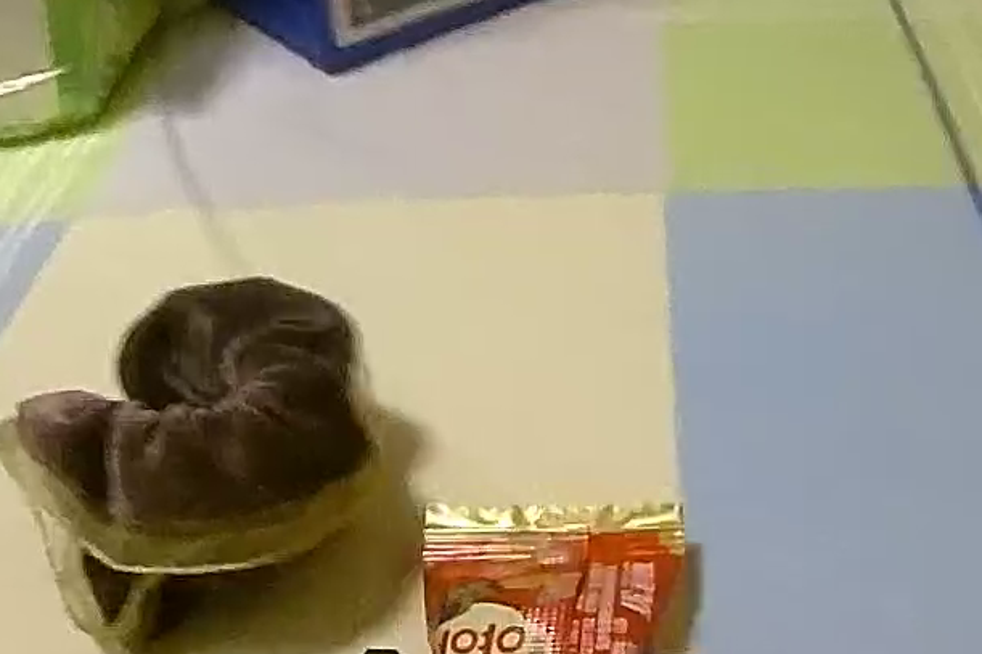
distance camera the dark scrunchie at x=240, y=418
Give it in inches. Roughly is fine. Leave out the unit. 7
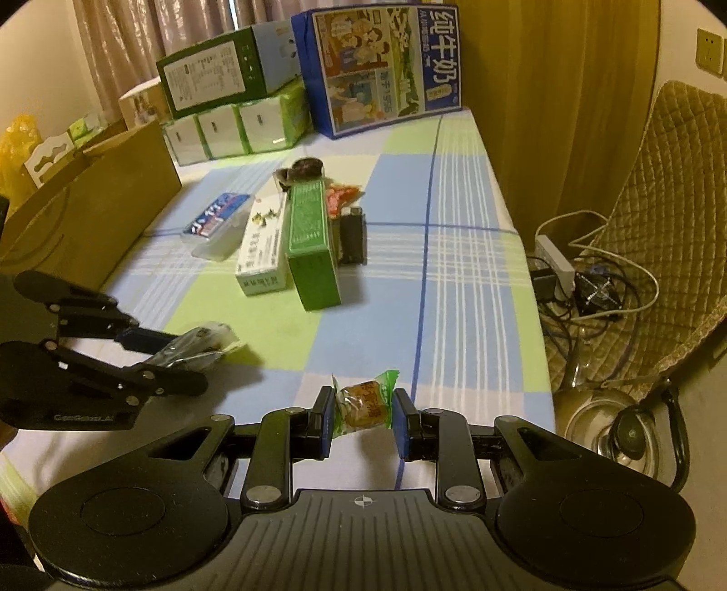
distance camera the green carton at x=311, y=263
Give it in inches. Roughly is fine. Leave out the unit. 10
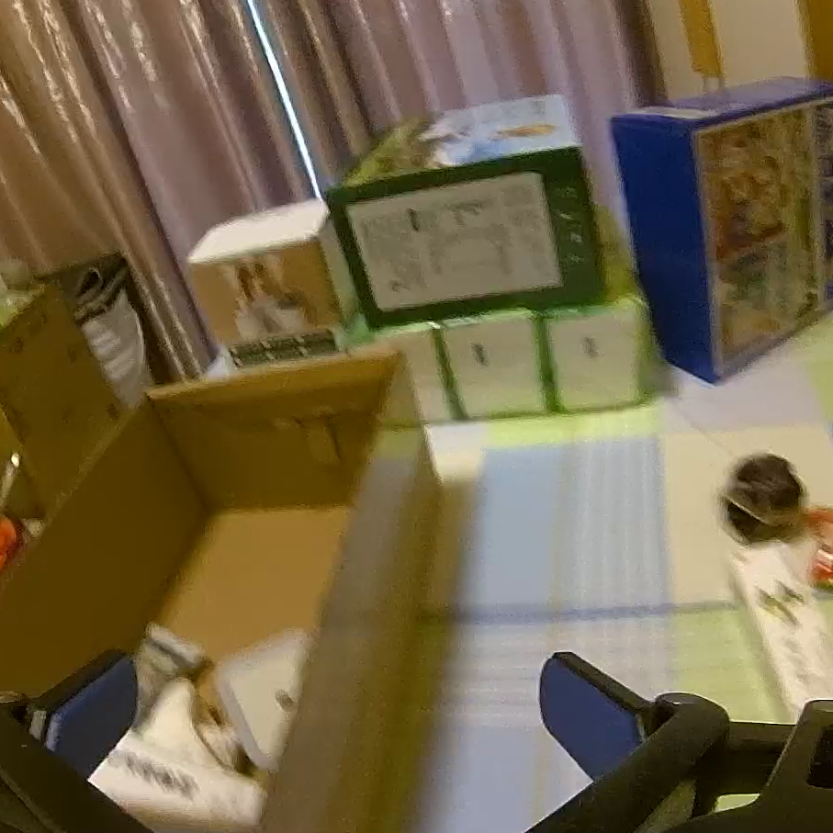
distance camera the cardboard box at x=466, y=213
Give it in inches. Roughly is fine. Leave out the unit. 19
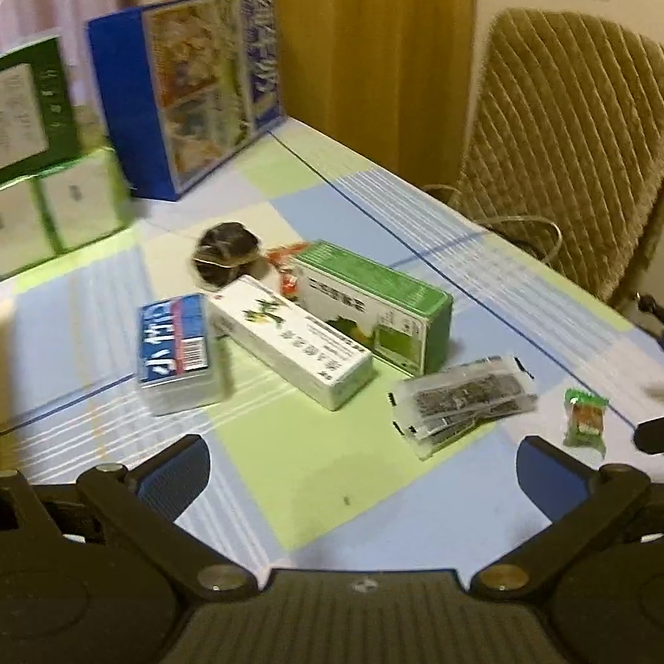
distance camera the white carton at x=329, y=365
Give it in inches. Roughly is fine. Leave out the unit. 12
